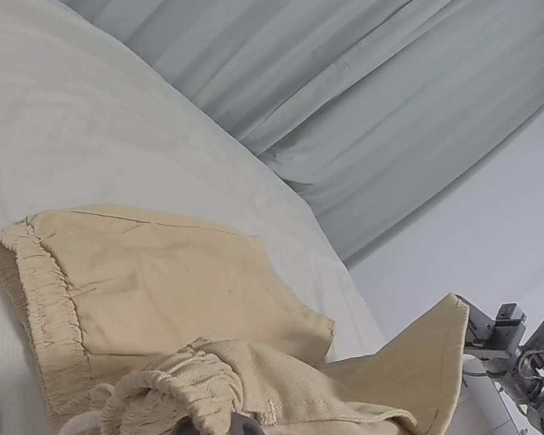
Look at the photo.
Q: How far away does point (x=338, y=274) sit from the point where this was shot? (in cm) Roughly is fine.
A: 119 centimeters.
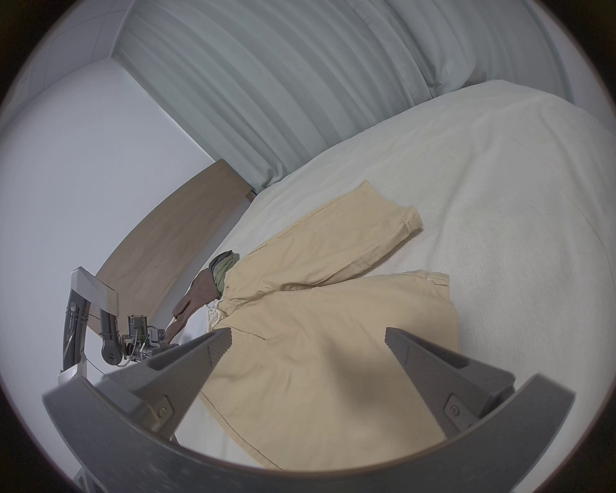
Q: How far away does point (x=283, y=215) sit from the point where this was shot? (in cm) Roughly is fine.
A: 59 centimeters.
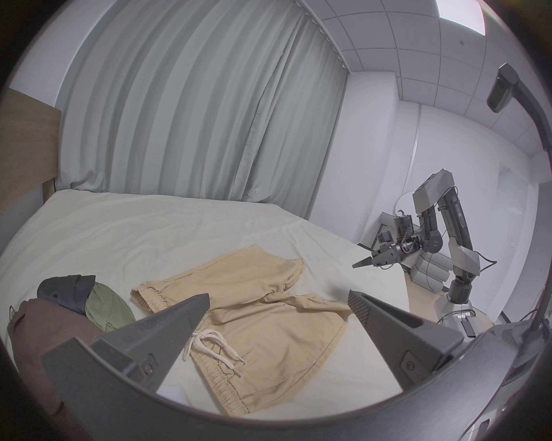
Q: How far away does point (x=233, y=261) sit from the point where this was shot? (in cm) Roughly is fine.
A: 46 centimeters.
